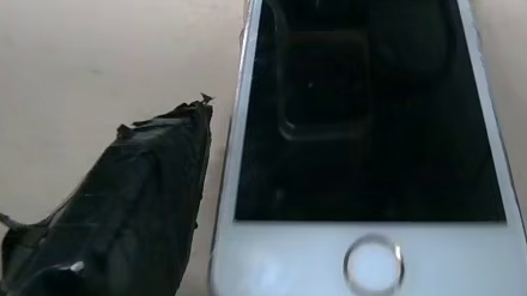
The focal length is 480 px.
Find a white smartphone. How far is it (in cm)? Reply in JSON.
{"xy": [370, 205], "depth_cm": 8.7}
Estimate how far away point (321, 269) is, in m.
0.080
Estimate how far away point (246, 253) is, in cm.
8.1
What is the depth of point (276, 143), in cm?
9.4
